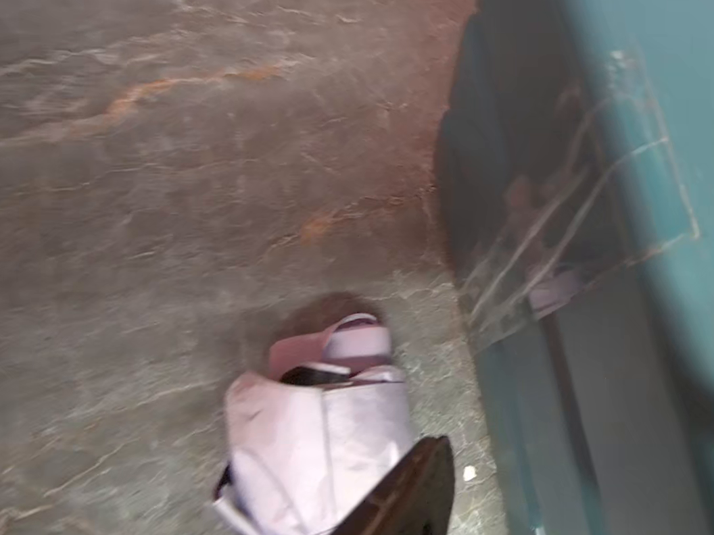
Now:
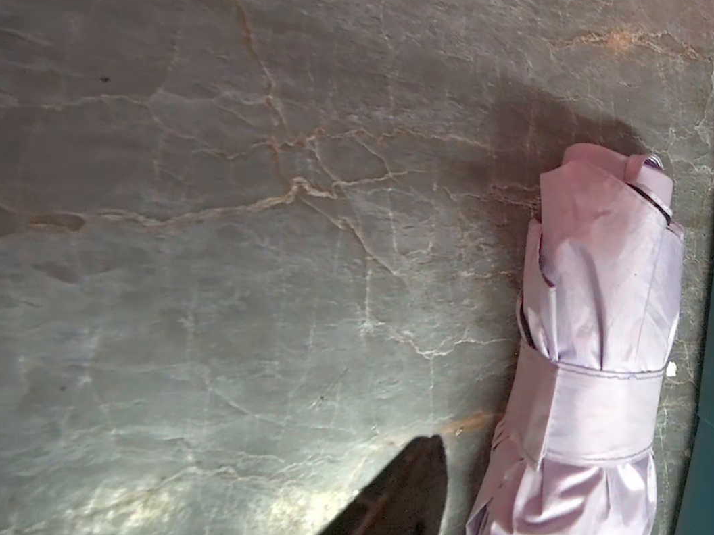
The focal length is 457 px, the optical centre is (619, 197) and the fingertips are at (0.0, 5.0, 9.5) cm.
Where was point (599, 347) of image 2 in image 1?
[297, 520]
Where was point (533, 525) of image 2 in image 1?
out of view
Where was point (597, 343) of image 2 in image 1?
[294, 518]
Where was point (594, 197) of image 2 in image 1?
[249, 402]
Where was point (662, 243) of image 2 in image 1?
[331, 405]
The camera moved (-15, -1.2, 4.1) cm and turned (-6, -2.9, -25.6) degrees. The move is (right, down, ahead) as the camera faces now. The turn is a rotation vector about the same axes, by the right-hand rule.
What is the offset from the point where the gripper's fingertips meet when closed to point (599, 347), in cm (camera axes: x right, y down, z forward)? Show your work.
In image 1: (297, 520)
Lens distortion: small
Corrected for the turn = (297, 520) rotated by (6, 2.9, 25.6) degrees = (256, 297)
Shift in x = 256 − 599 = -343 px
Pixels from centre = 256 − 619 = -363 px
Depth = (focal length × move right − pixels from centre × move ahead) ÷ shift = (457 × (-15) − (-363) × 4.1) ÷ (-343) = (-6855 − (-1488.3)) ÷ (-343) = -5366.7 ÷ (-343) = 15.6 cm
Right of the camera ≈ -0.7 cm
Down from the camera ≈ 4.8 cm
Offset = (right, down, depth) − fingertips = (-0.7, 4.8, 15.6) − (0.0, 5.0, 9.5) = (-0.7, -0.2, 6.1) cm
Between the fingers? no
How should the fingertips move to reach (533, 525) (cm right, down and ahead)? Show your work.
In image 1: out of view, so can't triangulate
Depth by eye ≈ 14.5 cm
Right of the camera ≈ -2.7 cm
Down from the camera ≈ 9.8 cm
Offset = (right, down, depth) − fingertips = (-2.7, 9.8, 14.5) − (0.0, 5.0, 9.5) = (-2.7, 4.8, 5.0) cm
Between the fingers? no
